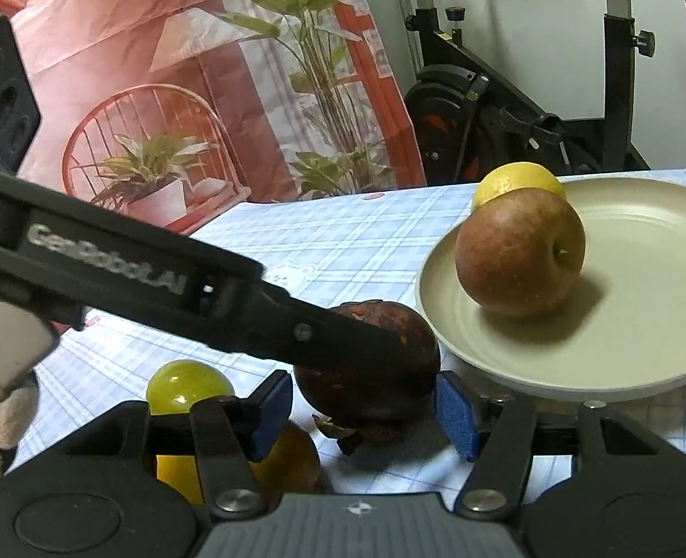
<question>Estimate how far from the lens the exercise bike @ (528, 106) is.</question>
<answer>858mm</answer>
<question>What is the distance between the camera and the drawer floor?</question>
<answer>Drawer floor not found</answer>
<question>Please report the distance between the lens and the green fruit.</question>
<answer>188mm</answer>
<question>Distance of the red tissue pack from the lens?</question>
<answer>Red tissue pack not visible</answer>
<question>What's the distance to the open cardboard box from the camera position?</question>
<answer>No open cardboard box visible</answer>
